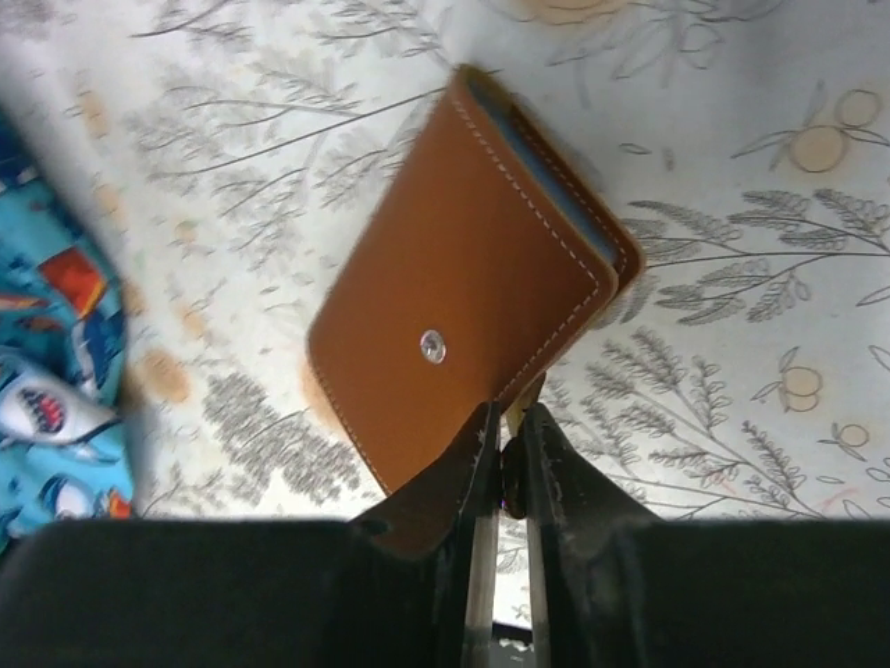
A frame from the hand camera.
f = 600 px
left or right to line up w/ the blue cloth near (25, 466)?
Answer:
Left.
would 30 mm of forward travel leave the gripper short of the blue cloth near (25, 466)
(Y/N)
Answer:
Y.
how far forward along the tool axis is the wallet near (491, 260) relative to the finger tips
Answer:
22 mm.
